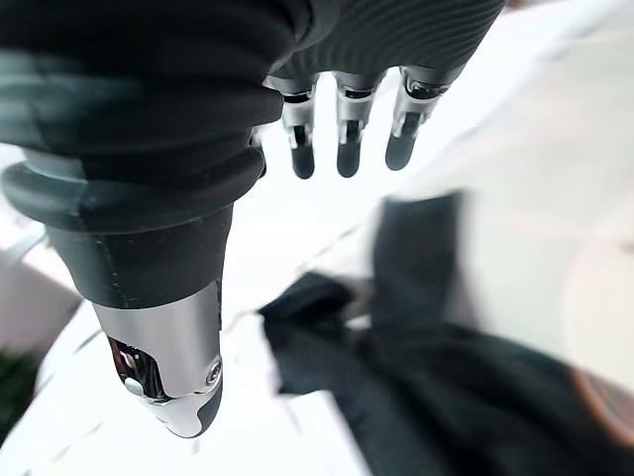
Let me know the depth of the spot at 366,442. Give it in millimetres.
=> 193 mm.
From the camera, how far is the spot at 628,294? Give it in millimetres.
=> 217 mm.
So how far away from us is the spot at 555,407 in this picture? Give it in millimetres.
=> 183 mm.
Where along the depth axis is the spot at 50,363, counting from the camera? Give it in millimetres.
=> 904 mm.
Tell me: the spot at 318,353 or the spot at 535,401, which is nearer the camera?
=> The spot at 535,401.
How far away does the spot at 463,184 sit from the point where this was shot? Give it in millimetres.
=> 382 mm.
Roughly how far is the spot at 366,442 from the spot at 535,401 in the actual scene? Give it in millimetres.
=> 103 mm.
